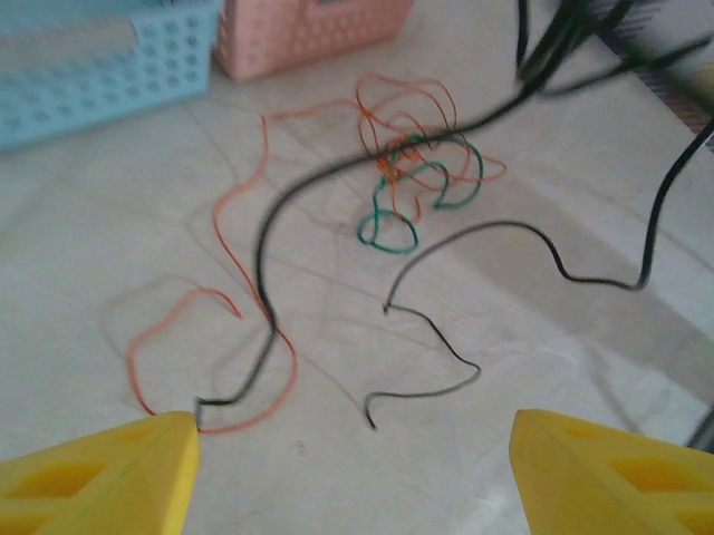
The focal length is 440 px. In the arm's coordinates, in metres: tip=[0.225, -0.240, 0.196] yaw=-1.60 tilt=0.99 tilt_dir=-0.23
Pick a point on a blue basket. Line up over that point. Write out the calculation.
Blue basket: pixel (73, 94)
Going straight down, the gripper lands at: (261, 481)
Gap right in the picture ≈ -0.140 m
Gap up in the picture ≈ 0.214 m
Picture right, in the arm's axes = (cos(yaw), sin(yaw)) = (cos(-1.60), sin(-1.60)) = (-0.029, -1.000)
Picture up, in the arm's axes = (-sin(yaw), cos(yaw)) = (1.000, -0.029)
Move = gap right × picture right + gap up × picture up = -0.140 × (-0.029, -1.000) + 0.214 × (1.000, -0.029) = (0.218, 0.134) m
Goal = tip + move = (0.225, -0.240) + (0.218, 0.134) = (0.443, -0.106) m
Distance to move = √(0.218² + 0.134²) = 0.256 m
Lined up to begin with (within 0.02 m)? 0.256 ≥ 0.02, so no
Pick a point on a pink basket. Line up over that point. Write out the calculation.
Pink basket: pixel (266, 36)
Going straight down, the gripper lands at: (261, 481)
Gap right in the picture ≈ -0.030 m
Gap up in the picture ≈ 0.299 m
Picture right, in the arm's axes = (cos(yaw), sin(yaw)) = (cos(-1.60), sin(-1.60)) = (-0.029, -1.000)
Picture up, in the arm's axes = (-sin(yaw), cos(yaw)) = (1.000, -0.029)
Move = gap right × picture right + gap up × picture up = -0.030 × (-0.029, -1.000) + 0.299 × (1.000, -0.029) = (0.300, 0.021) m
Goal = tip + move = (0.225, -0.240) + (0.300, 0.021) = (0.525, -0.219) m
Distance to move = √(0.300² + 0.021²) = 0.301 m
Lined up to begin with (within 0.02 m)? 0.301 ≥ 0.02, so no
